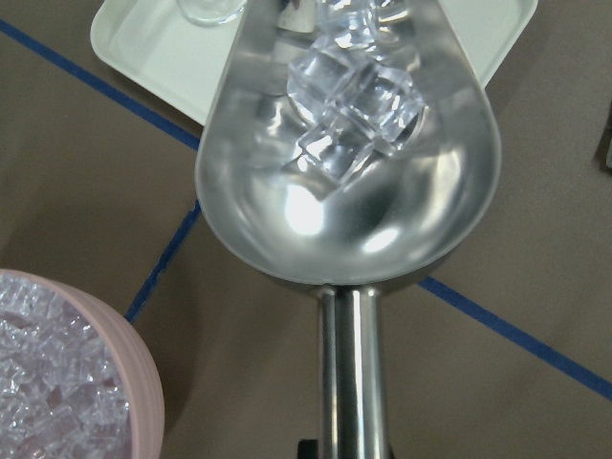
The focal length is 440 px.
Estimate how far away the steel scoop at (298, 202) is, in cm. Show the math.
True size ≈ 8.7 cm
Edges: (196, 168), (448, 253)
Apparent size = √((448 - 196)² + (253 - 168)²) = 266 px
Depth = focal length × true size / apparent size = 440 × 8.7 / 266 = 14.4 cm
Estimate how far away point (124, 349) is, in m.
0.258
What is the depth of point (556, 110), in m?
0.310
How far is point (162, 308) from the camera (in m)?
0.347
